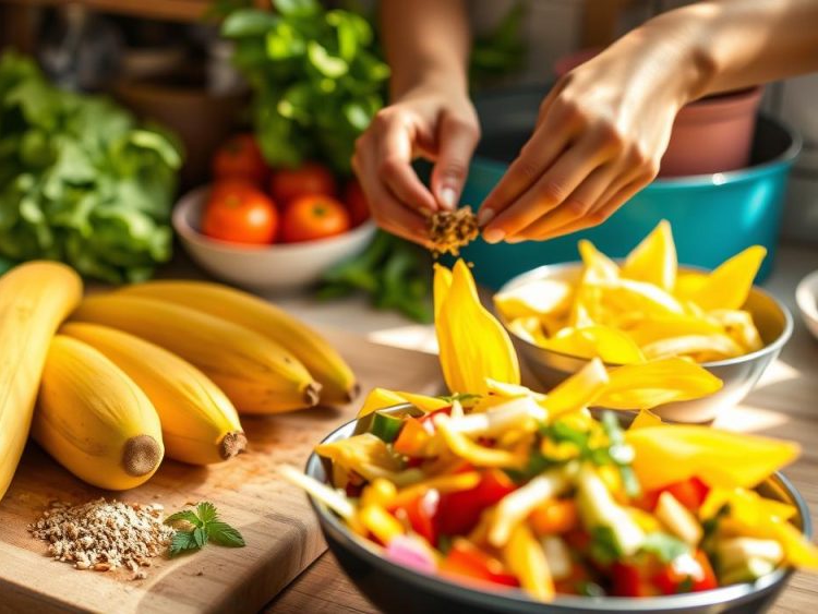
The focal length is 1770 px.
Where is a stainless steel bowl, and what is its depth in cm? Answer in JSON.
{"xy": [724, 370], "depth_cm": 112.5}
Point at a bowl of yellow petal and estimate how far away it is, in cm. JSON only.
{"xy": [648, 321], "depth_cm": 117.8}
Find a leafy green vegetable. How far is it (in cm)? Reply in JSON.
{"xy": [71, 177], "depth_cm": 146.6}
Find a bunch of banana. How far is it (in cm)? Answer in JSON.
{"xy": [80, 392], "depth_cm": 112.9}
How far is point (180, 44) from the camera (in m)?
1.71
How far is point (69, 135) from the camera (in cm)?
150.3
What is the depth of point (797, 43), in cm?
118.2
